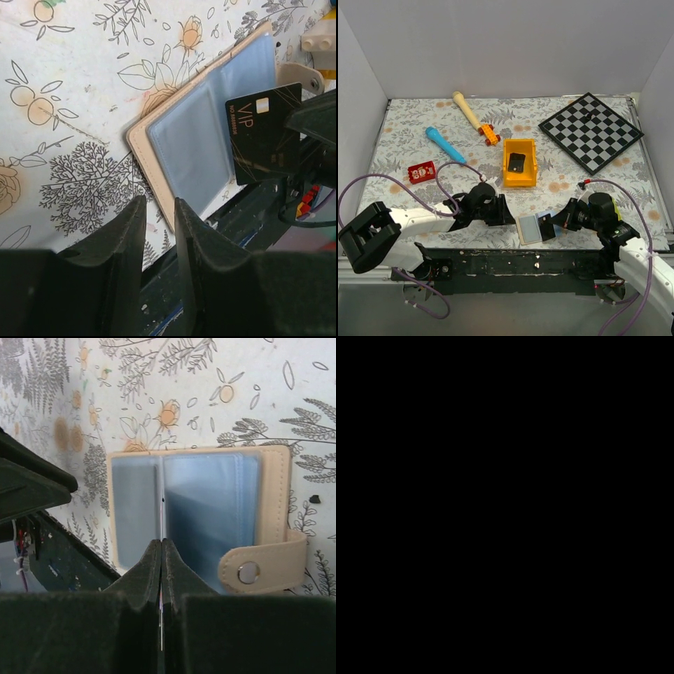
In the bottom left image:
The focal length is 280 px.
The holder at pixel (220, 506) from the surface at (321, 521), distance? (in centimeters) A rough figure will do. 5 cm
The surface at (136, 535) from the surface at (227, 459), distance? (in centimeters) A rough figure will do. 10 cm
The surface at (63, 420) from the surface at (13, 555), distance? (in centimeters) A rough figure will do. 41 cm
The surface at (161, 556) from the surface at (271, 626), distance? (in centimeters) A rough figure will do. 9 cm
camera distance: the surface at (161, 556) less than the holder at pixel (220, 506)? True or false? True
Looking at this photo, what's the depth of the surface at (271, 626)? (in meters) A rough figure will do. 0.03 m
